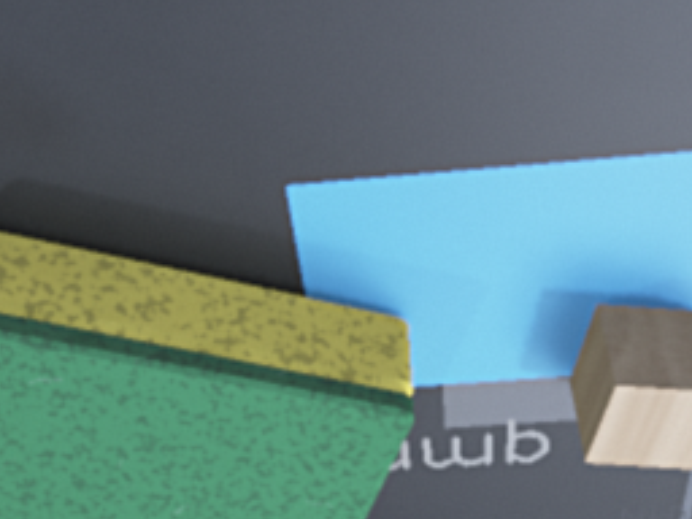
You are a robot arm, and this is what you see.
Report the point-to-point distance between the sponge at (150, 406) and point (252, 368). Tell me briefly. About 1.9 cm apart.
Quick one: depth of the cube at (650, 387)? Tell me briefly. I'd say 17.7 cm.
Give me the range from the camera to the sponge at (150, 406). Tell me briefly. 17.4 cm or so.
Let me check the distance from point (336, 141) to the cube at (650, 387). Tell me briefly. roughly 6.9 cm
Check: point (174, 247) nearer than 10 cm to camera? Write 1 for yes and 0 for no. 0
Point (168, 390) — depth? Tell me briefly. Maybe 17.1 cm.
What distance is point (352, 266) from the camera at? Tell me briefly. About 18.8 cm.
